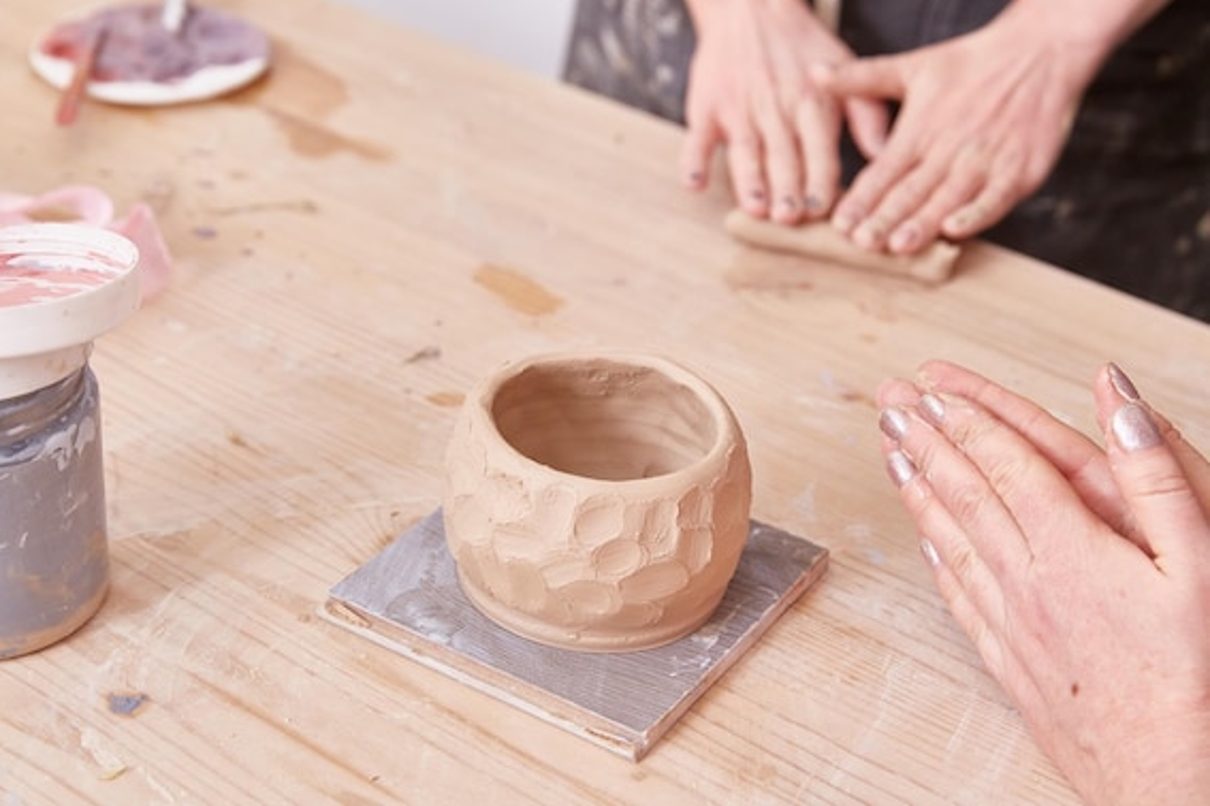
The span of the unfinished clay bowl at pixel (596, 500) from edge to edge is 10.6 centimeters.
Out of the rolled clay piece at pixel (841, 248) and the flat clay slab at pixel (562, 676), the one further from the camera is the rolled clay piece.
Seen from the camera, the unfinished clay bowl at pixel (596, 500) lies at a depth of 87.6 centimeters.
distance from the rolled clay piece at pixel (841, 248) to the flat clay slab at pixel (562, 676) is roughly 32.5 centimeters
